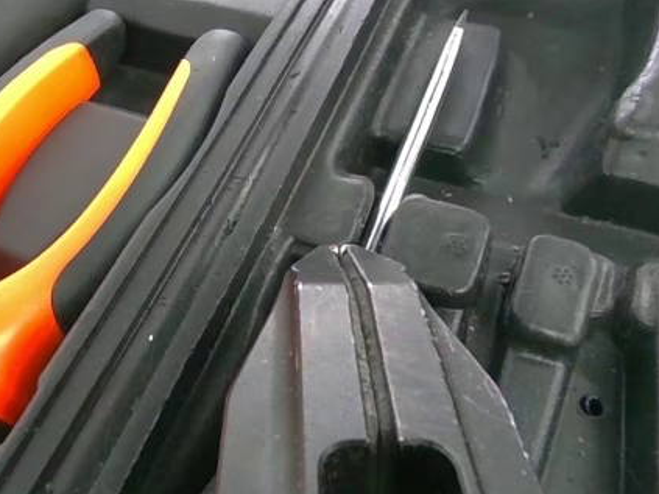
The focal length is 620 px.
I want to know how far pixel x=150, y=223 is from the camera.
Roughly 4.2 in from the viewpoint.

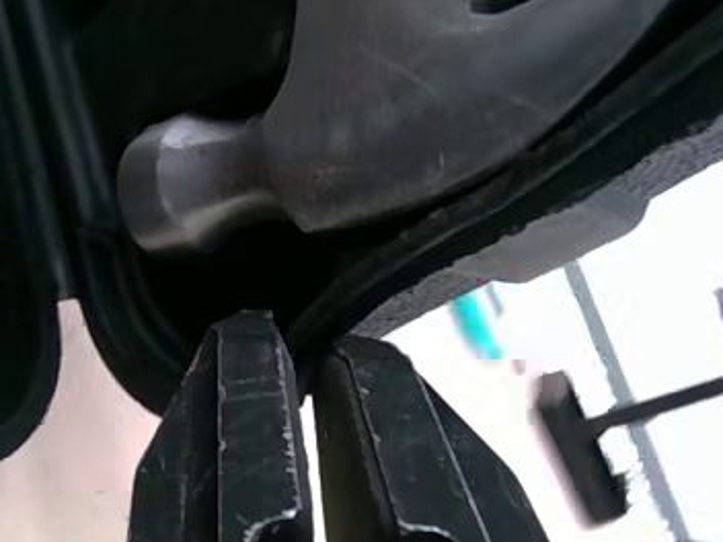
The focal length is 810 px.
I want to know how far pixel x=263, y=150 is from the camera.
Roughly 4.6 in from the viewpoint.

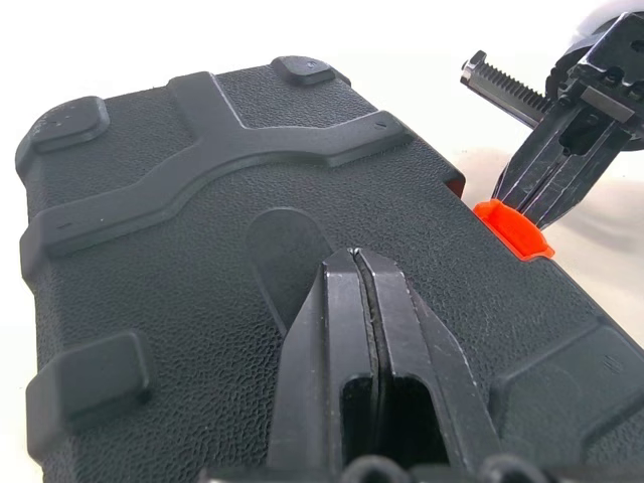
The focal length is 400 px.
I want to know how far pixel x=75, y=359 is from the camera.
Roughly 3.5 in from the viewpoint.

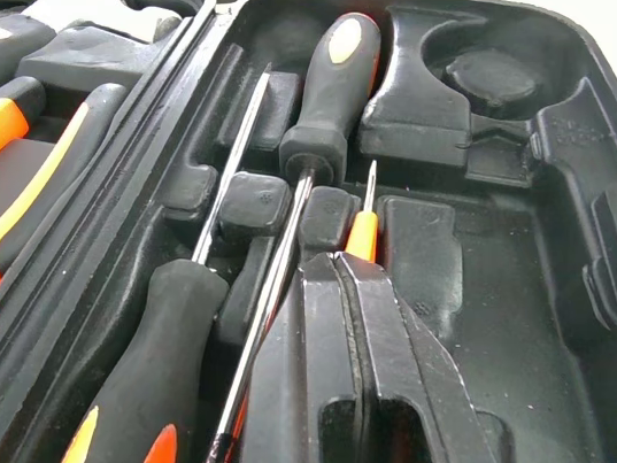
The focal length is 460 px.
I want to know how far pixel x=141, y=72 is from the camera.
Roughly 6.1 in from the viewpoint.

